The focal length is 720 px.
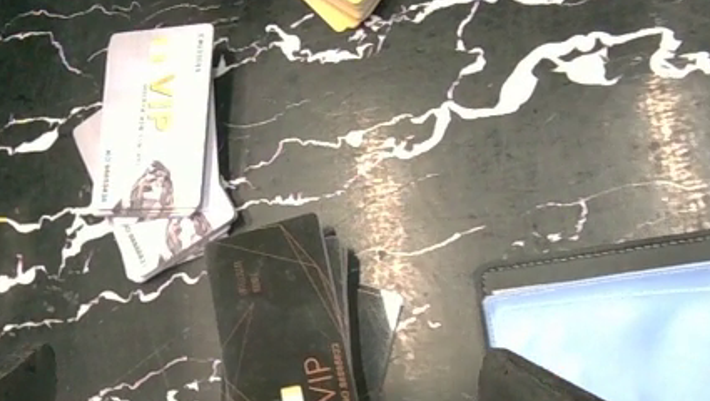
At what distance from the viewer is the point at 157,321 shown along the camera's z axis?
1.064 feet

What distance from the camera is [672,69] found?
0.300m

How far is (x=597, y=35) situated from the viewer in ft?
1.016

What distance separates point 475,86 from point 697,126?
85 mm

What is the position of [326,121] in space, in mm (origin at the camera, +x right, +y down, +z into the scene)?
(-14, -35, 328)

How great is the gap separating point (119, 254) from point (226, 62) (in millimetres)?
105

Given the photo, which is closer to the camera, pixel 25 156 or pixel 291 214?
pixel 291 214

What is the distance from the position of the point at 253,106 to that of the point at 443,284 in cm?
12.1

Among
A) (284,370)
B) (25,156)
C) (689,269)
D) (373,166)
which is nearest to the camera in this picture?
(689,269)

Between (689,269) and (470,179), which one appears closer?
(689,269)

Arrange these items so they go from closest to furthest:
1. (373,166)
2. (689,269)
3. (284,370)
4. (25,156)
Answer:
(689,269)
(284,370)
(373,166)
(25,156)

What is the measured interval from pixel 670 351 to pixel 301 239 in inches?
5.64

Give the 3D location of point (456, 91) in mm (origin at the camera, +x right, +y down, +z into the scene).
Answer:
(42, -45, 318)

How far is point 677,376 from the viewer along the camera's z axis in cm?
26.0

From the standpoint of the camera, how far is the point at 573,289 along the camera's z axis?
0.272 meters

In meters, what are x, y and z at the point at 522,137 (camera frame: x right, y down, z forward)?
(0.067, -0.024, 0.307)

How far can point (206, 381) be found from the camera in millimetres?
312

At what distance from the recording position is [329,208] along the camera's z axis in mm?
318

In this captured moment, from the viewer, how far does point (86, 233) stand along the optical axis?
34.4cm

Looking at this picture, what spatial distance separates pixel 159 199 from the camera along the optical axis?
1.043 ft

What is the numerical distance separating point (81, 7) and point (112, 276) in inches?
5.72

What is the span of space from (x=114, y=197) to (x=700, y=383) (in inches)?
9.76

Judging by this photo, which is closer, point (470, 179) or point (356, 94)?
point (470, 179)
